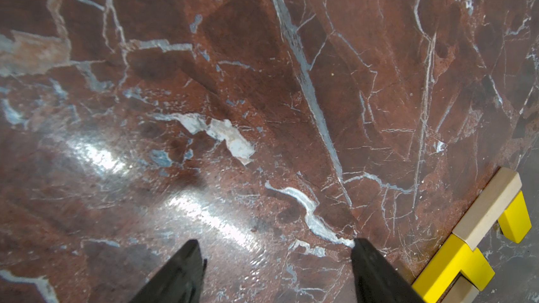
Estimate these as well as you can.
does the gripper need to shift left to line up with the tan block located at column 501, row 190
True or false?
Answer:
False.
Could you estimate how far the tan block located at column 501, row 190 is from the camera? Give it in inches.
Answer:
Estimated at 8.9 in.
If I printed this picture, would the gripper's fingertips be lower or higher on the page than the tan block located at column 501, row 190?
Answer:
In the picture, the gripper's fingertips appear lower than the tan block located at column 501, row 190.
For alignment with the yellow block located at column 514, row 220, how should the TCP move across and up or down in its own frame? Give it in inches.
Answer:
Shift 11.2 in to the right and 4.7 in down.
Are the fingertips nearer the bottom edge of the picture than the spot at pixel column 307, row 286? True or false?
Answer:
False.
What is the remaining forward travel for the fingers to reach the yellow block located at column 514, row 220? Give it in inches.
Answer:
4.7 in from the fingertips.
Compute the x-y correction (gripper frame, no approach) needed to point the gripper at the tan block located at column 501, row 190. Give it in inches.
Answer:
The alignment correction needed for the tan block located at column 501, row 190 in gripper coordinates is 9.4 in to the right and 2.7 in down.
